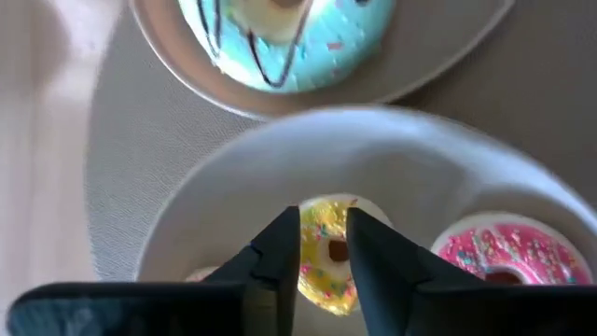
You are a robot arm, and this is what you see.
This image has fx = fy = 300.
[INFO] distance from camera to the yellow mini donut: 11.9 centimeters.
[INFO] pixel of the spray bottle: Spray bottle not found.
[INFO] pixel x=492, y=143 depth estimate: 10.3 centimeters.
